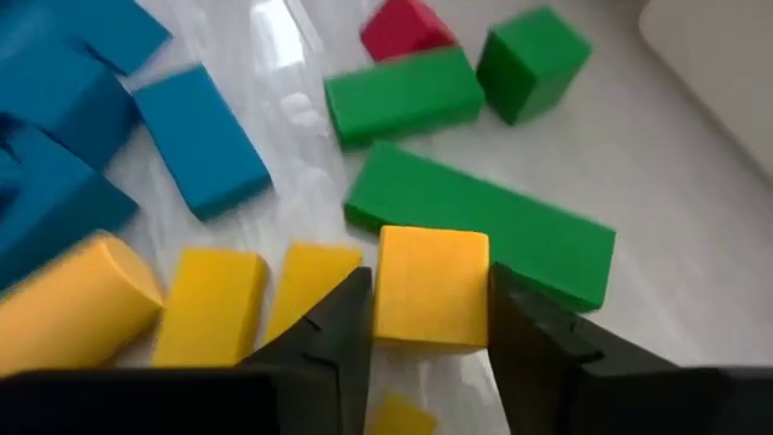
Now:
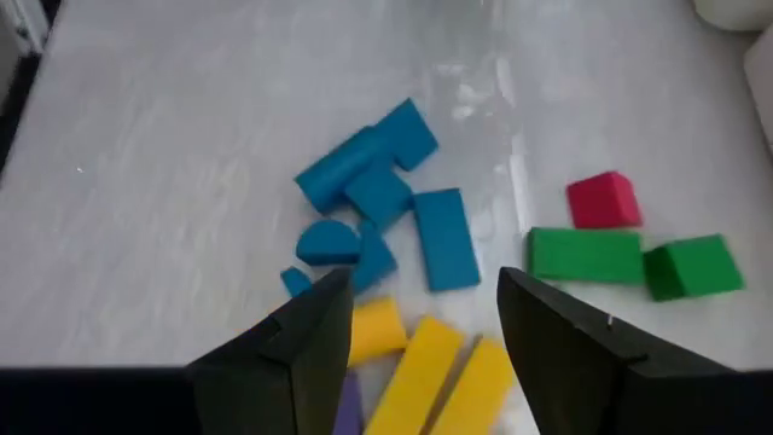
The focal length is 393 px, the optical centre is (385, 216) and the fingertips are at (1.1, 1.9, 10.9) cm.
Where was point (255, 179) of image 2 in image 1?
out of view
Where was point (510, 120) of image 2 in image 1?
out of view
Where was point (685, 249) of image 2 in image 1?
[517, 31]
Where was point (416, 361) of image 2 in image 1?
[189, 312]
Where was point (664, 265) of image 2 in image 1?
[500, 60]
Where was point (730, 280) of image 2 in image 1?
[578, 52]
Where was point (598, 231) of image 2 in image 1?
[406, 58]
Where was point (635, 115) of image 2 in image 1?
out of view
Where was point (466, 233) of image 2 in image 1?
[228, 117]
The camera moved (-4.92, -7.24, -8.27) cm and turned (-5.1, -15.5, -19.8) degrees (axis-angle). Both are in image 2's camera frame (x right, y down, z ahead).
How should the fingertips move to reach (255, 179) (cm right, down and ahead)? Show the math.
Same point in image 1: out of view, so can't triangulate
Depth ≈ 27.5 cm
Right of the camera = (x - centre x) * depth / focal length = (255 - 385) * 27.5 / 393 = -9.1 cm
Down from the camera = (y - centre y) * depth / focal length = (179 - 216) * 27.5 / 393 = -2.6 cm
From the fingertips = (right, down, depth) - fingertips = (-9.1, -2.6, 27.5) - (1.1, 1.9, 10.9) = (-10.2, -4.5, 16.6) cm
Between the fingers? no
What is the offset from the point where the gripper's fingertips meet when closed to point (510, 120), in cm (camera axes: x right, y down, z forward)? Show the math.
Same point in image 1: out of view, so can't triangulate
Depth ≈ 27.1 cm
Right of the camera = (x - centre x) * depth / focal length = (510 - 385) * 27.1 / 393 = 8.6 cm
Down from the camera = (y - centre y) * depth / focal length = (120 - 216) * 27.1 / 393 = -6.6 cm
From the fingertips = (right, down, depth) - fingertips = (8.6, -6.6, 27.1) - (1.1, 1.9, 10.9) = (7.5, -8.5, 16.2) cm
Between the fingers? no
